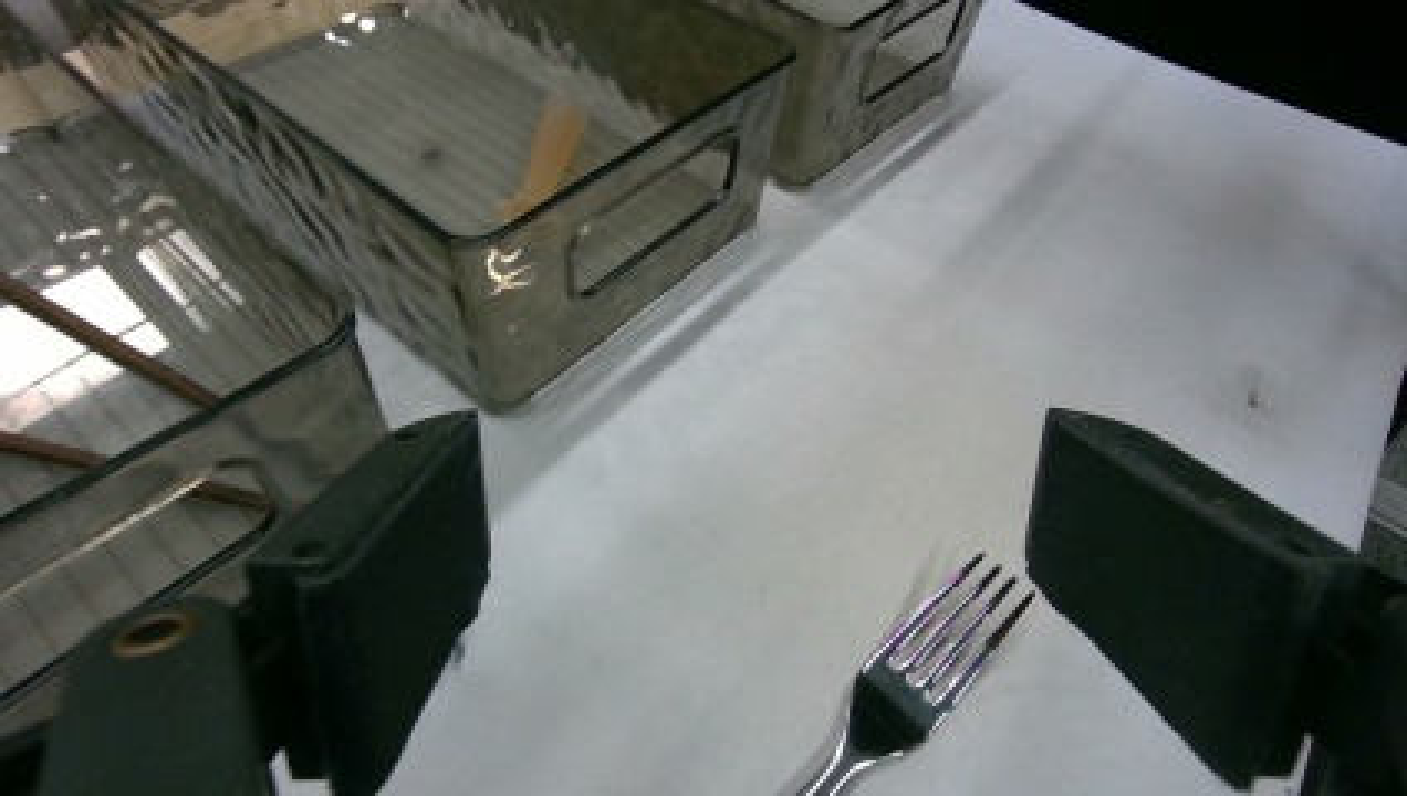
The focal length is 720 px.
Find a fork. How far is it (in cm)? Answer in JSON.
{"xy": [920, 671], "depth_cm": 20.3}
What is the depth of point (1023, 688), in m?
0.204
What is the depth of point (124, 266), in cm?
25.9
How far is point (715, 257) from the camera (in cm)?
29.9
